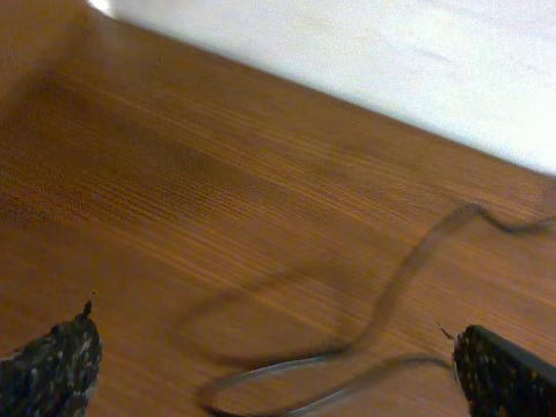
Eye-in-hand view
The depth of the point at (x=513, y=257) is 22.1 centimeters.
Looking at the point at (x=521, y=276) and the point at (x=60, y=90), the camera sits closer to the point at (x=521, y=276).
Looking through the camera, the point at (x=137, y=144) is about 24.0 centimeters away.
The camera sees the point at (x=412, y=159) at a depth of 24.4 centimeters.
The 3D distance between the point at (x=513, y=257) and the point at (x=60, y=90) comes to 30.6 centimeters.
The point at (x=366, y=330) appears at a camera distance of 20.1 centimeters.
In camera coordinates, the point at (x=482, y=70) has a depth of 21.5 centimeters.
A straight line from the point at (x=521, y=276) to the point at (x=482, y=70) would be 12.3 centimeters long.
